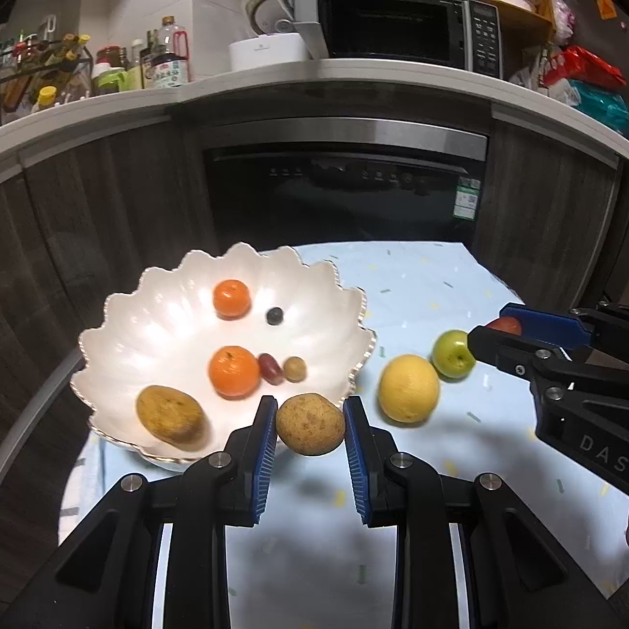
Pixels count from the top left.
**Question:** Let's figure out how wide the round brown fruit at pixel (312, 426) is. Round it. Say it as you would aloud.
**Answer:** three centimetres

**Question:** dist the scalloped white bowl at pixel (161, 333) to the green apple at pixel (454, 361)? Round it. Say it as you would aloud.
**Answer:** thirty-one centimetres

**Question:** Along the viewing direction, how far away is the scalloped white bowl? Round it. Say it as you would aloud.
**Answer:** thirty-two centimetres

